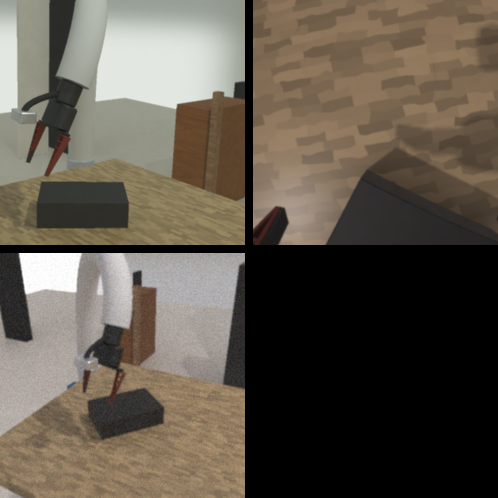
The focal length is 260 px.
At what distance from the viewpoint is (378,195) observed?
175 mm

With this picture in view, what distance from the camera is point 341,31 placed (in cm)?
24.9

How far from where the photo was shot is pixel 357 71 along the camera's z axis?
245 mm

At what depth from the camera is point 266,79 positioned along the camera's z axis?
0.815ft

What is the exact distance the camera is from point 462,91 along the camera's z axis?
23.9 cm

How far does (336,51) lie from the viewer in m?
0.247

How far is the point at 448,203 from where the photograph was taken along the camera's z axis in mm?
231
